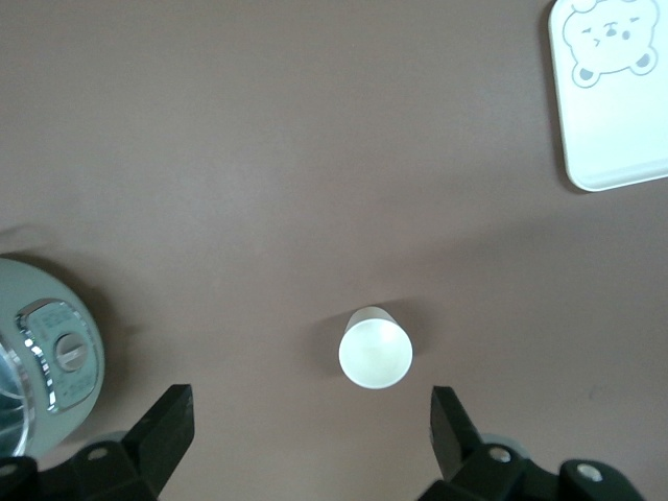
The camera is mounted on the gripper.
How far away from the viewer does the cup at (377, 349) sit? Use meters. -> 0.423
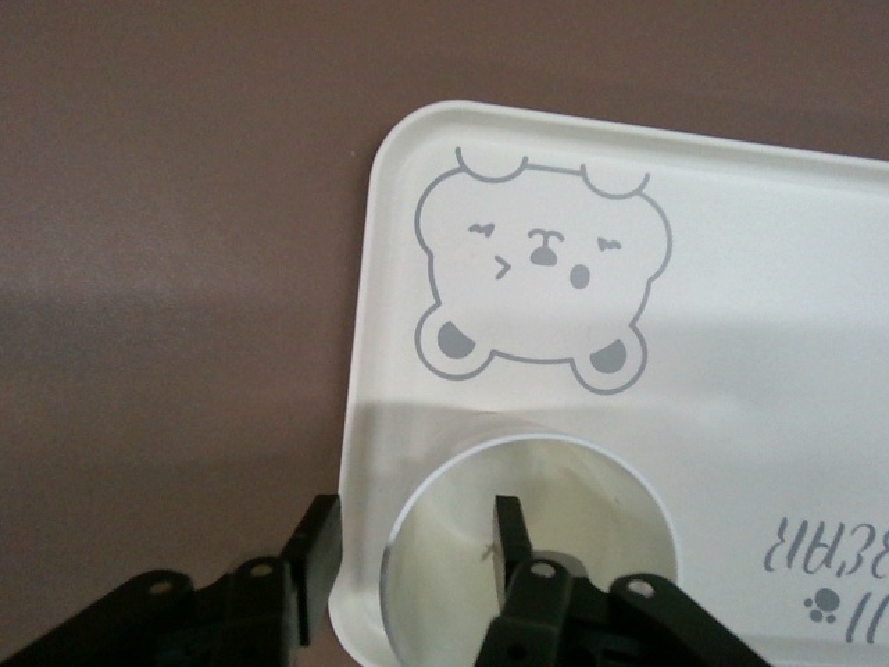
How far away from the viewer does the tray at (664, 298) sit? Use meters. -> 0.218
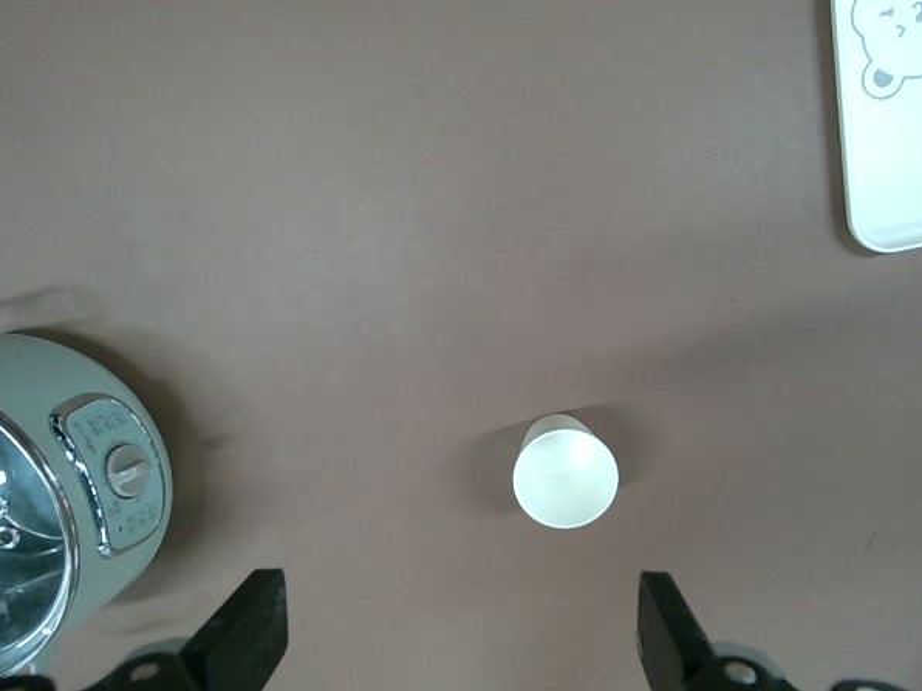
How far away from the viewer does the cup at (565, 475) sit? Use meters. -> 0.437
